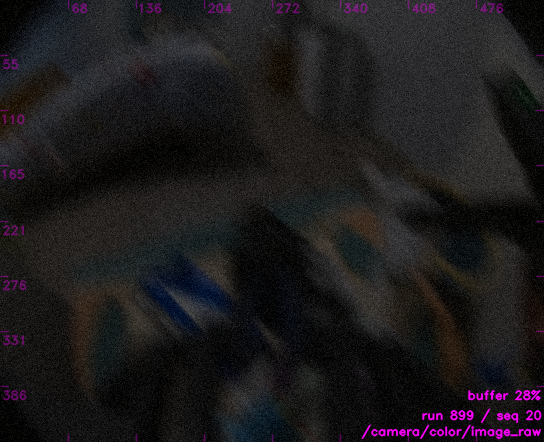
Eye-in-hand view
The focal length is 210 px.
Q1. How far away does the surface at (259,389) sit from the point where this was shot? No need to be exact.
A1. Roughly 140 mm.

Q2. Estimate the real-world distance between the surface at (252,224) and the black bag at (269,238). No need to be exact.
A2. Roughly 18 mm.

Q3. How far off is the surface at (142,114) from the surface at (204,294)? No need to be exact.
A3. Roughly 748 mm.

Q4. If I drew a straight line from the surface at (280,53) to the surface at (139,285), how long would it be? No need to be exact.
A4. Roughly 1682 mm.

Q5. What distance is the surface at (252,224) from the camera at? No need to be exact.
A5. Roughly 160 mm.

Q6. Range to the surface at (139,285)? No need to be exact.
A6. Roughly 231 mm.

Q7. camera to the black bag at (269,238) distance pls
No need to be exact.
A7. Roughly 152 mm.

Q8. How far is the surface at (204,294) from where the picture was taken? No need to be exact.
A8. Roughly 216 mm.

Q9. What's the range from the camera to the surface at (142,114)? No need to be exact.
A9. Roughly 597 mm.

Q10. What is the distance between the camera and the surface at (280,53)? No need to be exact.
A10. Roughly 1187 mm.

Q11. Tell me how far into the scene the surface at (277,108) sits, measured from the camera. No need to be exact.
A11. Roughly 1299 mm.

